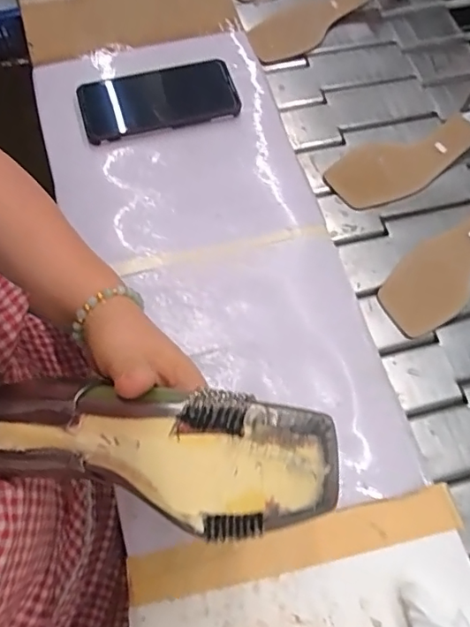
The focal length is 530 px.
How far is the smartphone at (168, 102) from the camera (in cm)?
55.9
